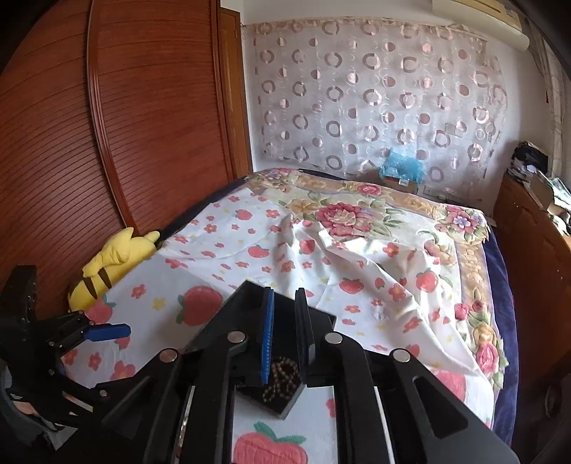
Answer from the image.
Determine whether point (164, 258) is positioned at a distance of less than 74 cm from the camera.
yes
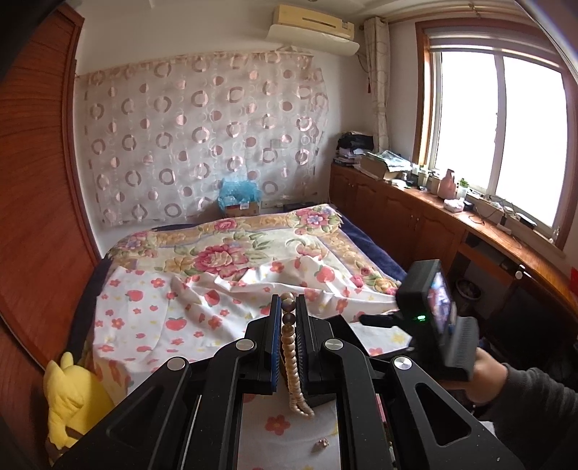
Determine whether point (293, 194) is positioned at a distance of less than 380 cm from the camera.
yes
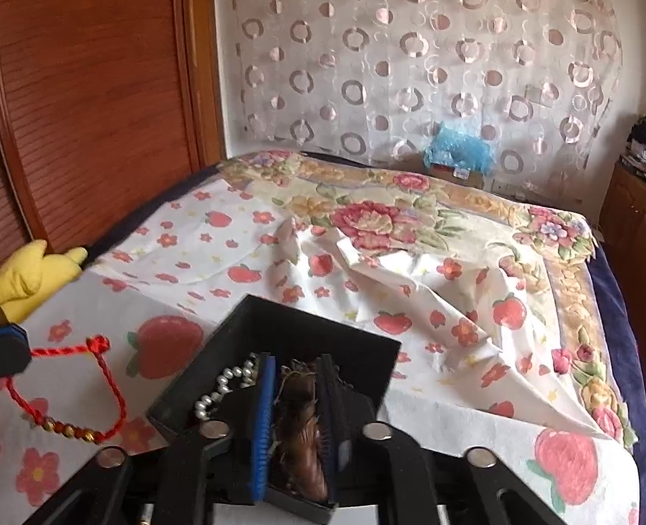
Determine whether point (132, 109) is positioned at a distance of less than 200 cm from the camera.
yes
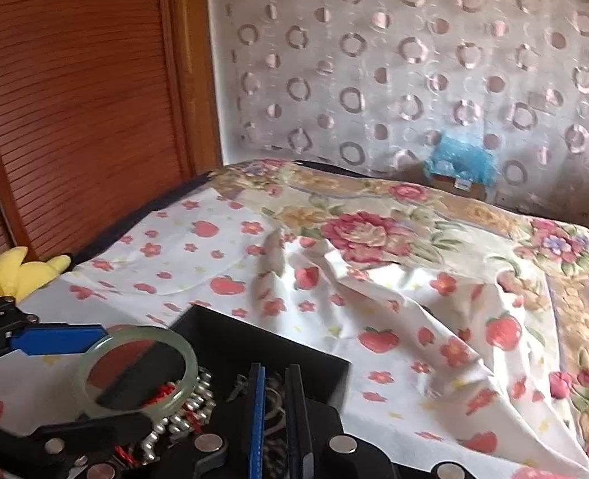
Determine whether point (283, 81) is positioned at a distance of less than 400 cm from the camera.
yes
